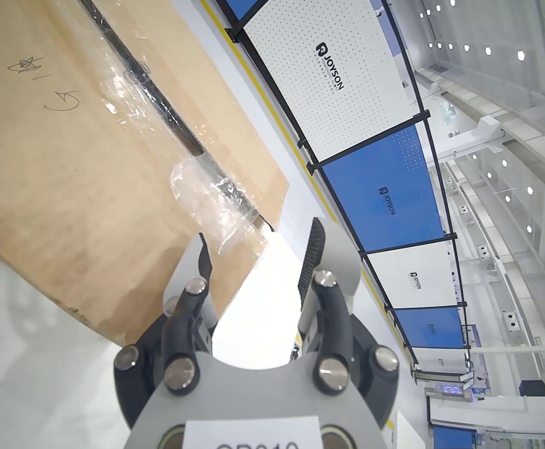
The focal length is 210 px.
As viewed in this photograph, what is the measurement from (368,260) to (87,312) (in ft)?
11.103

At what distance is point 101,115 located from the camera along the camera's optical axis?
0.383 ft

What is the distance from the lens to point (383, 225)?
260.8 centimetres

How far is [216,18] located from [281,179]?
2.314 metres

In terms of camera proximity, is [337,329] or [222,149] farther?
[222,149]

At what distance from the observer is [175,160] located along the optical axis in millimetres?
146

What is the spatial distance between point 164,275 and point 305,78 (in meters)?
2.299

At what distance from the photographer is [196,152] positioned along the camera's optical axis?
159 mm

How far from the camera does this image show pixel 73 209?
0.329 ft

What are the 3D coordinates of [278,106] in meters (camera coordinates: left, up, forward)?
(-0.127, 1.274, 2.125)

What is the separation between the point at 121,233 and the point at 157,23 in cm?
19.0

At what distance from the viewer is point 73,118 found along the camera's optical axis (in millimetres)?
106

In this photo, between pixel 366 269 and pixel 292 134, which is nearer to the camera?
pixel 292 134

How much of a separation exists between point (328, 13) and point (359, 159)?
1315 mm

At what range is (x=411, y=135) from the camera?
1885 mm

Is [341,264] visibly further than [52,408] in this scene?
No

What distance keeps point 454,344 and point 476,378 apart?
1348mm

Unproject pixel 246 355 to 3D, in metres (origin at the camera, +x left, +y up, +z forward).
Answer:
(0.034, -0.221, 0.358)

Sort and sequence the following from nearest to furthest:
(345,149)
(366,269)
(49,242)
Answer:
(49,242)
(345,149)
(366,269)

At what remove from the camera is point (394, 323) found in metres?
3.518

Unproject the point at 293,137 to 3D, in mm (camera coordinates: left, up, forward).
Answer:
(-291, 969, 2207)

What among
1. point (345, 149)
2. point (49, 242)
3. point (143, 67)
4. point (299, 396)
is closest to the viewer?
point (299, 396)

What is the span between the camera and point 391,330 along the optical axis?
326.8 cm
